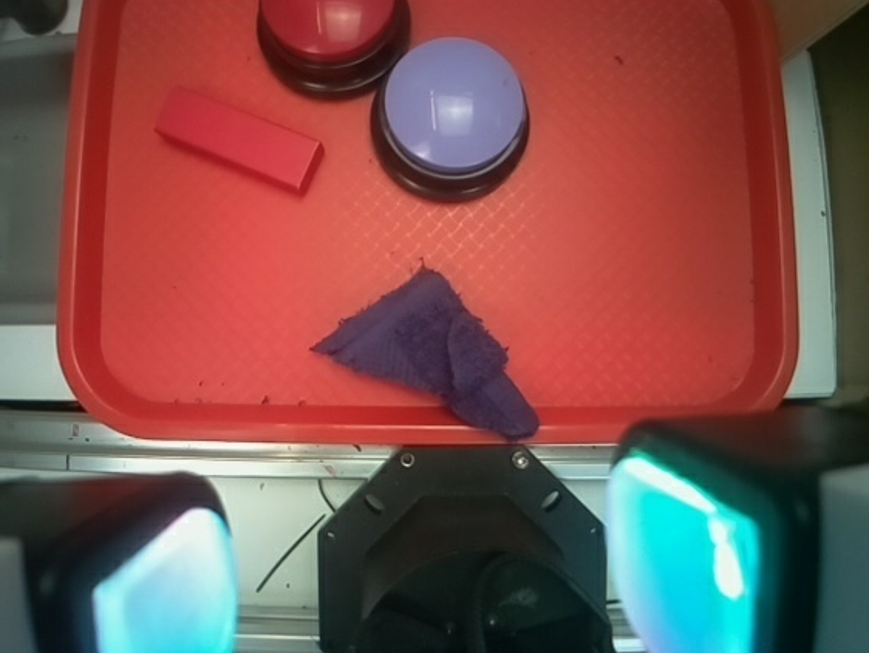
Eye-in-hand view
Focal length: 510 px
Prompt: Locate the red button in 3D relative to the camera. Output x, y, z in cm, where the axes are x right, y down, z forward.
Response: -4.9, -15.8, 25.4

